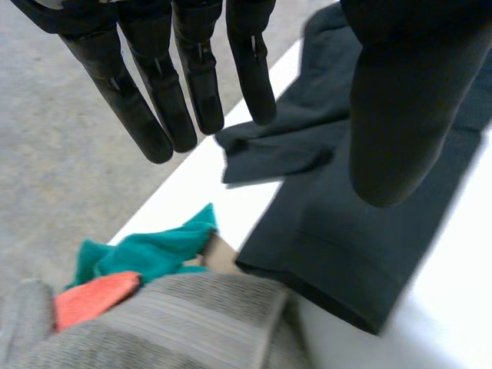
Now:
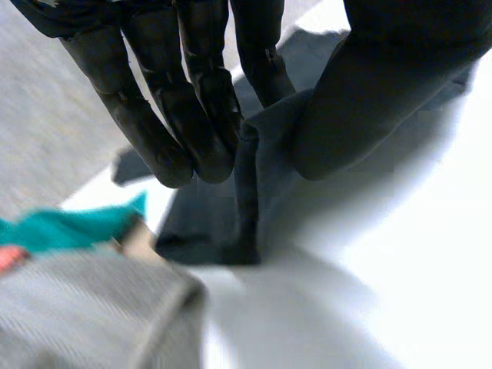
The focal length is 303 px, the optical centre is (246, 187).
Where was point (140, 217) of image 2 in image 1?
[214, 231]
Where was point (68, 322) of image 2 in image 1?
[196, 333]
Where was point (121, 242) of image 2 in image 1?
[203, 256]
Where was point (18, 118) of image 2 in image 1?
[84, 147]
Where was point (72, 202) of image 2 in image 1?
[136, 217]
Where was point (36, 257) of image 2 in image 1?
[149, 278]
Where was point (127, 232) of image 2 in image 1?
[207, 246]
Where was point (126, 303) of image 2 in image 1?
[239, 314]
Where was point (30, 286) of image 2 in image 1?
[156, 305]
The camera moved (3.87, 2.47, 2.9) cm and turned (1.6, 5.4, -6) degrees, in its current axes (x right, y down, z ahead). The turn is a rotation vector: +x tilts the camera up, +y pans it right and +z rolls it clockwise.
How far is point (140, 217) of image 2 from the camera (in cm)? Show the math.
Same point in image 1: (214, 231)
Lens distortion: small
Corrected for the turn = (214, 231) rotated by (-1.6, -5.4, 6) degrees = (180, 235)
Shift in x = 180 - 140 = 40 px
Pixels from centre = 180 - 246 = -66 px
Depth = (focal length * move right - pixels from centre * move ahead) / shift = (303 * 3.87 - (-66) * 2.9) / 40 = (1172.61 - (-191.4)) / 40 = 1364.01 / 40 = 34.1 cm
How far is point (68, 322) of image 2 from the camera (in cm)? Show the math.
Same point in image 1: (196, 333)
Lens distortion: small
Corrected for the turn = (196, 333) rotated by (-1.6, -5.4, 6) degrees = (149, 339)
Shift in x = 149 - 68 = 81 px
Pixels from centre = 149 - 246 = -97 px
Depth = (focal length * move right - pixels from centre * move ahead) / shift = (303 * 3.87 - (-97) * 2.9) / 81 = (1172.61 - (-281.3)) / 81 = 1453.91 / 81 = 17.9 cm
